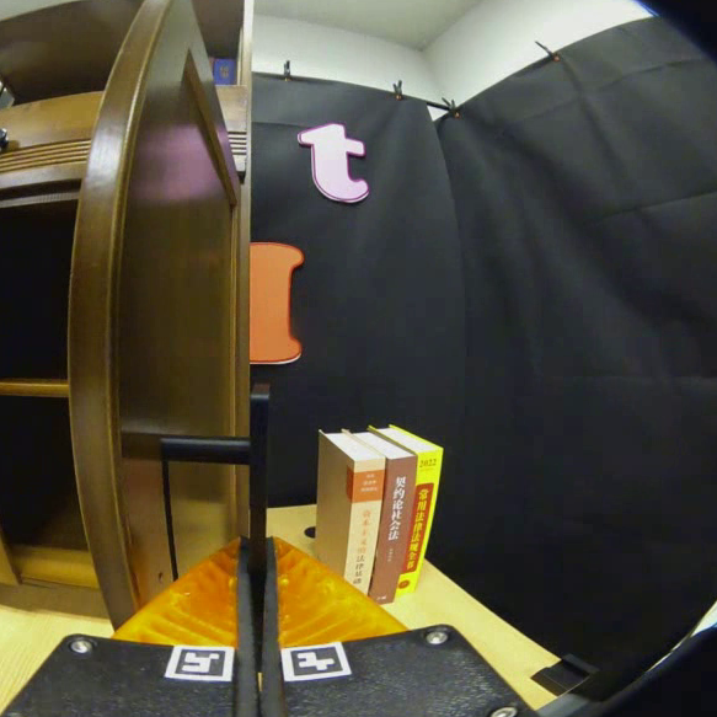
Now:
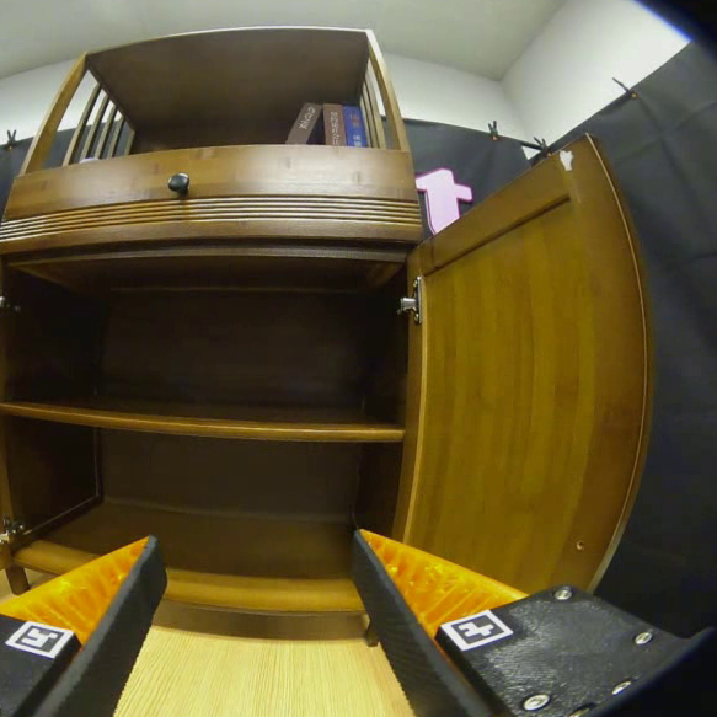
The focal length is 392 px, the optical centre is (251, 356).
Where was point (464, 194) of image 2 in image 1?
[355, 149]
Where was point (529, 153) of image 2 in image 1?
[435, 113]
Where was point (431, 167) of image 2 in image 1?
[320, 122]
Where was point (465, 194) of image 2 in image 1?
[356, 149]
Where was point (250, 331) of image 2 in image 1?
hidden
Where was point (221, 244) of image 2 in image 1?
[29, 193]
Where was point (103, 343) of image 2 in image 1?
out of view
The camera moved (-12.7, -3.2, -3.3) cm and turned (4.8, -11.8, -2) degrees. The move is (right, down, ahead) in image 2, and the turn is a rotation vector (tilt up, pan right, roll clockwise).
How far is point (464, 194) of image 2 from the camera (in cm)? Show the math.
In image 1: (355, 149)
Lens distortion: too large to triangulate
Depth ~ 99.1 cm
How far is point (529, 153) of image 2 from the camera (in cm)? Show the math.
In image 1: (435, 113)
Lens distortion: too large to triangulate
Depth ~ 102.1 cm
